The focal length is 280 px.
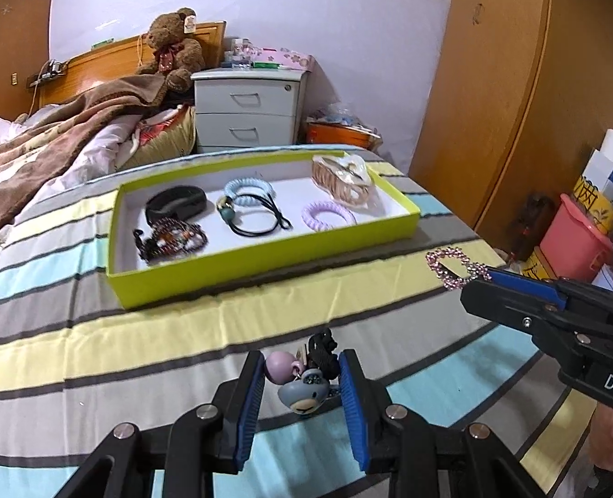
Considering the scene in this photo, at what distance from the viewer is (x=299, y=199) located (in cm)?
30.9

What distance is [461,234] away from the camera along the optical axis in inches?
12.18

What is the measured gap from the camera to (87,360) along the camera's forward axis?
13.5 cm

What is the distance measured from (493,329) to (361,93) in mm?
1387

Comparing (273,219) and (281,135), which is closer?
(273,219)

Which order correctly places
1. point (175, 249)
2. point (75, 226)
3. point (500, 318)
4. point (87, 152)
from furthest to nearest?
point (87, 152), point (75, 226), point (175, 249), point (500, 318)

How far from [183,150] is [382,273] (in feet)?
3.191

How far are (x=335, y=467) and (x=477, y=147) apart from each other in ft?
3.086

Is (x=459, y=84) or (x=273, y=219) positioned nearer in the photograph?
(x=273, y=219)

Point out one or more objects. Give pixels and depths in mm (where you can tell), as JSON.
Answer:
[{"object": "lime-green tray", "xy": [259, 263], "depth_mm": 206}, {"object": "wooden wardrobe", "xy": [511, 107], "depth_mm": 551}, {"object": "pink bucket", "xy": [575, 240]}, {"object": "hair tie", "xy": [304, 390]}]

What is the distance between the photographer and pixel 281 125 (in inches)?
38.57

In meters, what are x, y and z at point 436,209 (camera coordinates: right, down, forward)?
(0.172, -0.057, 0.348)

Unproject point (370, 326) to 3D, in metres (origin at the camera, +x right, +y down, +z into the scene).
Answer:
(0.046, 0.054, 0.192)

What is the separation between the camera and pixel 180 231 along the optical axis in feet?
0.769

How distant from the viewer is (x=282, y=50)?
1139 mm

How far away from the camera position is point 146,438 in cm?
5.8

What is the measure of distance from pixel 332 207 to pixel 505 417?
0.252 m

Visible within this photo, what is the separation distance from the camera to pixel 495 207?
701 mm
